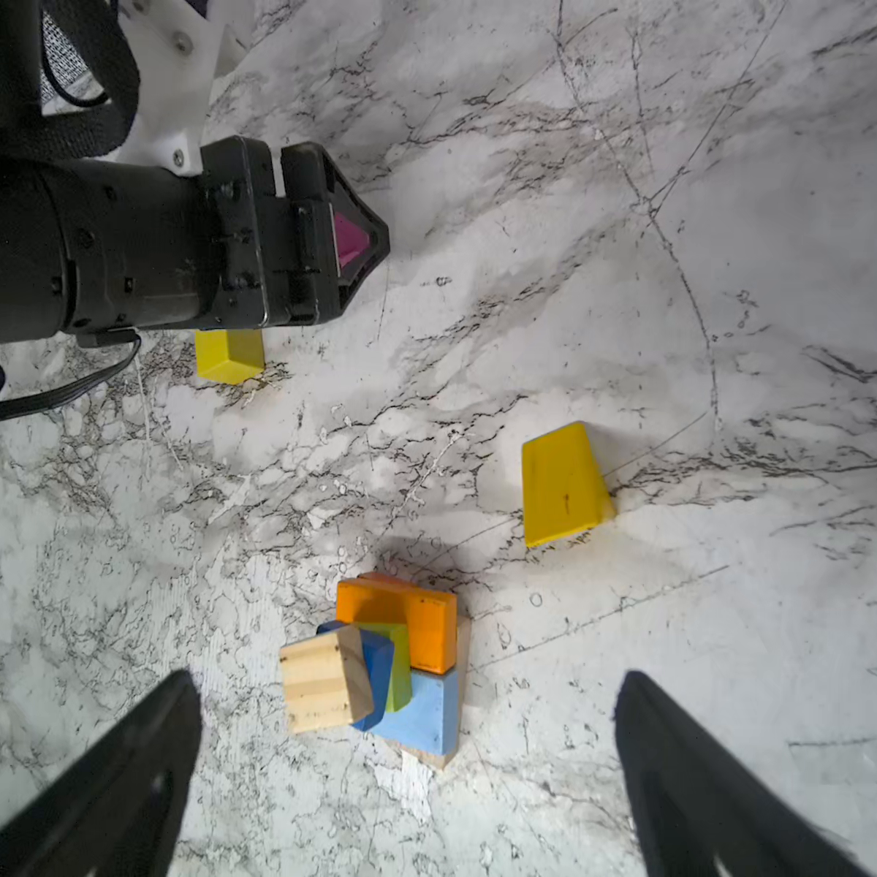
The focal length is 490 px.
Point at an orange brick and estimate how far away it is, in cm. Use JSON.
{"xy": [378, 598], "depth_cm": 22.4}
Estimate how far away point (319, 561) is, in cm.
28.0
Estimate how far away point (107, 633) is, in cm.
37.5
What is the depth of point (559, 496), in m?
0.189
